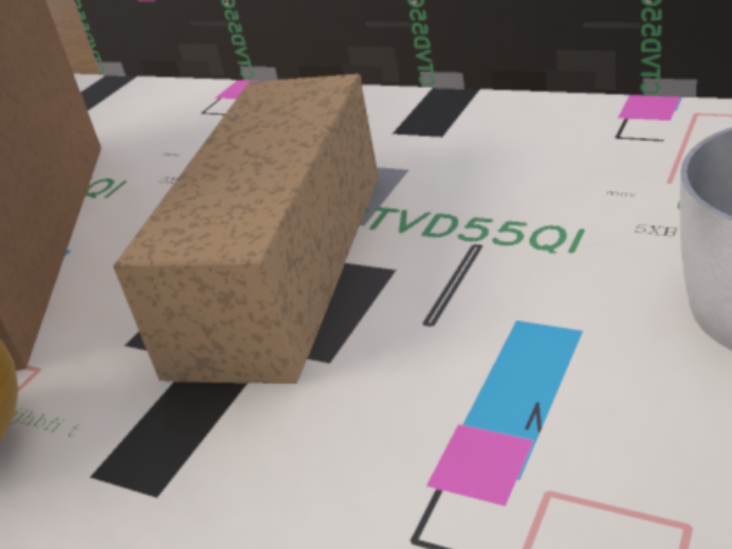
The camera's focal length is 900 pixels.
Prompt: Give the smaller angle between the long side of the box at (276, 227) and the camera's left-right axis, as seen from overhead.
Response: Roughly 78 deg

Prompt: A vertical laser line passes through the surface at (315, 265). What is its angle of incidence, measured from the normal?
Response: Roughly 90 deg

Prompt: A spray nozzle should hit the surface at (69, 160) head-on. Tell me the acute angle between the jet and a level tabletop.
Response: Roughly 0 deg

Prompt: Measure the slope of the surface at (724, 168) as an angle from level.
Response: Roughly 88 deg

